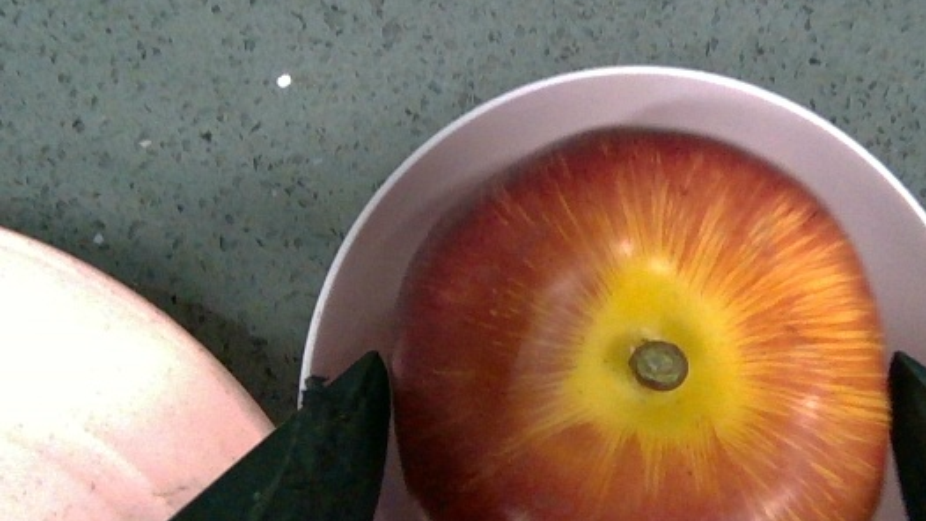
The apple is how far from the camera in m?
0.085 m.

